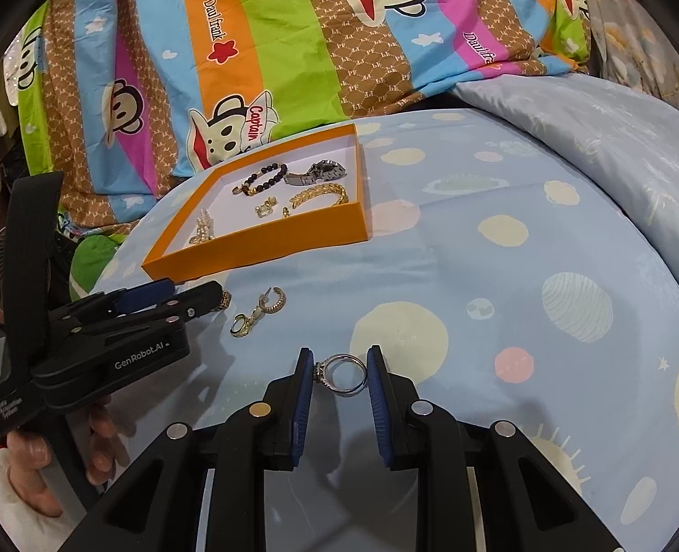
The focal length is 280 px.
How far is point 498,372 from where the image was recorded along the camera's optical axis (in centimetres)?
10.3

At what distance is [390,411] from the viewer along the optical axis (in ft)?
0.24

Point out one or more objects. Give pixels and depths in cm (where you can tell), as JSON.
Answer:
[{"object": "orange tray", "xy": [259, 246], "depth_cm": 19.2}, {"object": "silver ring", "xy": [343, 375]}, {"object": "pale blue satin cover", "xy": [584, 136]}]

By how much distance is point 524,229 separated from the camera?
153mm

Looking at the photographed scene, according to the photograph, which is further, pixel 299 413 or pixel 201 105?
pixel 201 105

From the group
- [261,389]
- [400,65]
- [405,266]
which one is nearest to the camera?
[261,389]

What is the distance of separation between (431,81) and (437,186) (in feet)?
1.16

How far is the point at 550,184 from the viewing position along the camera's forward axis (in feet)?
0.58

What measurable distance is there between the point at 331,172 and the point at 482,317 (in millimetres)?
202

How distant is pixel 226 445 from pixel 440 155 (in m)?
0.29

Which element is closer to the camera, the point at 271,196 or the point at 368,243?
the point at 368,243

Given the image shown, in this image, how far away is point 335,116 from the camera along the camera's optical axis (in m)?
0.42

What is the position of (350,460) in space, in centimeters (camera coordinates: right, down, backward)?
(0.5, 7.7, -9.7)

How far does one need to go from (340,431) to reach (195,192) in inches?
12.52

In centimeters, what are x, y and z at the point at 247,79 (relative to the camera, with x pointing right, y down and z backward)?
(-18.8, -40.7, -44.2)

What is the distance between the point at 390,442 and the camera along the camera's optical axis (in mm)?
63

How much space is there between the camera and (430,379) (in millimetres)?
112

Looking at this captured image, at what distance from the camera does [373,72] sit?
0.42 metres
